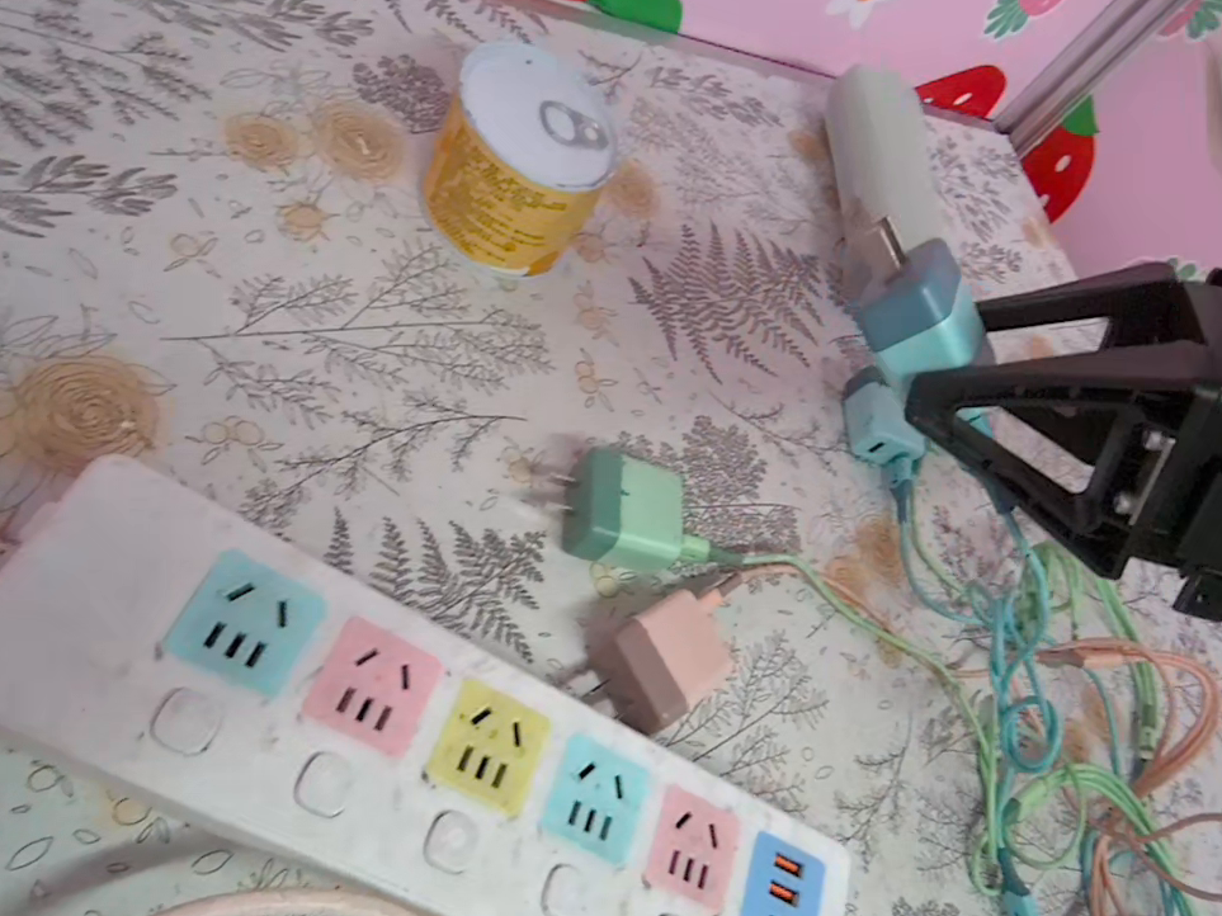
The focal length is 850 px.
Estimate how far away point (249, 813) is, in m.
0.24
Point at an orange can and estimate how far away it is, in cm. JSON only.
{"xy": [523, 164], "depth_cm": 35.8}
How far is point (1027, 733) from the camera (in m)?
0.48
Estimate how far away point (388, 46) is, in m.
0.42
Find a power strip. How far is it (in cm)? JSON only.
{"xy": [168, 650], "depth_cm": 24.7}
